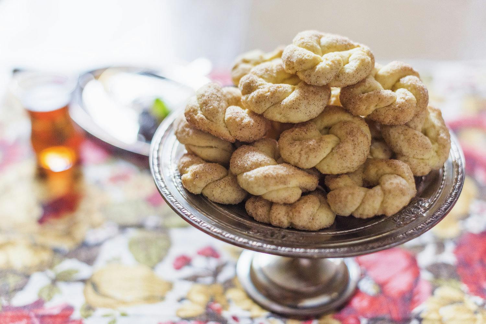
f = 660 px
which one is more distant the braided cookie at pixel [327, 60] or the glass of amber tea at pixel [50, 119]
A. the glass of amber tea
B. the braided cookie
A. the glass of amber tea
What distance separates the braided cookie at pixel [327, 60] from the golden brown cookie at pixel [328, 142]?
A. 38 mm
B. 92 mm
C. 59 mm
C. 59 mm
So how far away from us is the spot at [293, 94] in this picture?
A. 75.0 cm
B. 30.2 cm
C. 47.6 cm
C. 47.6 cm
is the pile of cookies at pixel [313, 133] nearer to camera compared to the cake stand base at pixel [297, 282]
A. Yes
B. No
A. Yes
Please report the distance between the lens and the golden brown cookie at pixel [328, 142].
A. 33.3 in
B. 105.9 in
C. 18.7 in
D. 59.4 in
C. 18.7 in
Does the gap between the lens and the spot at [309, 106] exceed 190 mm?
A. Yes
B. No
A. Yes
